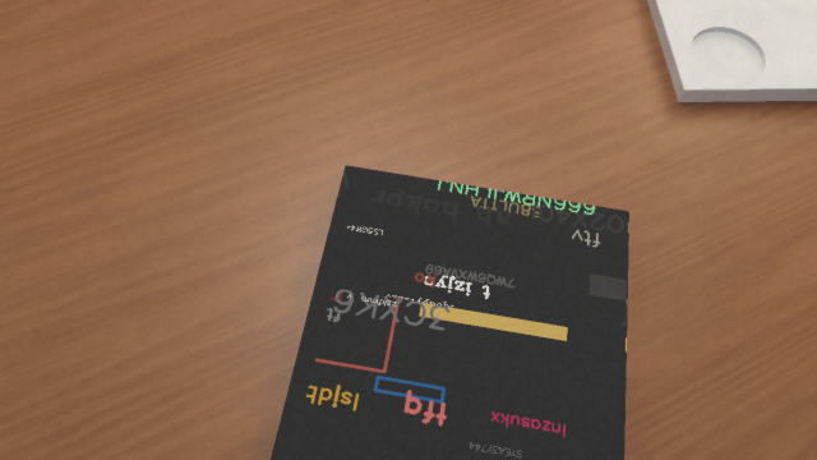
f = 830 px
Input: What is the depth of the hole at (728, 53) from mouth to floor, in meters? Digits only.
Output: 0.004
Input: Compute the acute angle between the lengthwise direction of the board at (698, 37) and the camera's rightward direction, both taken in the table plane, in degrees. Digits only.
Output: 86
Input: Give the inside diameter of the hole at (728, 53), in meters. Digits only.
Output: 0.047
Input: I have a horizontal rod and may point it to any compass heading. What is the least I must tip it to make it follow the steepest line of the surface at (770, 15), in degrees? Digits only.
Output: 0
